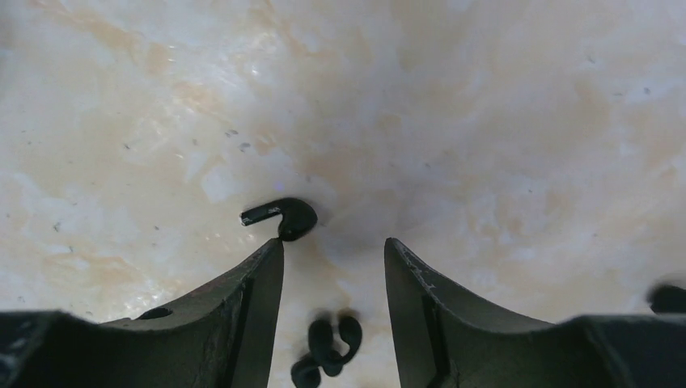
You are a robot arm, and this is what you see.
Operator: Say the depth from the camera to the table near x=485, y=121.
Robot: 0.139 metres
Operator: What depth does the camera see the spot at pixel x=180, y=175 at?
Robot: 0.140 metres
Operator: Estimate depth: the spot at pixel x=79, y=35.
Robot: 0.117 metres
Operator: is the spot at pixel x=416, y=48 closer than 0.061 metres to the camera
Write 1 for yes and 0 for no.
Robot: 0
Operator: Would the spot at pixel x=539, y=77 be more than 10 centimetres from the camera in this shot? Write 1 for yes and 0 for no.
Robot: 1
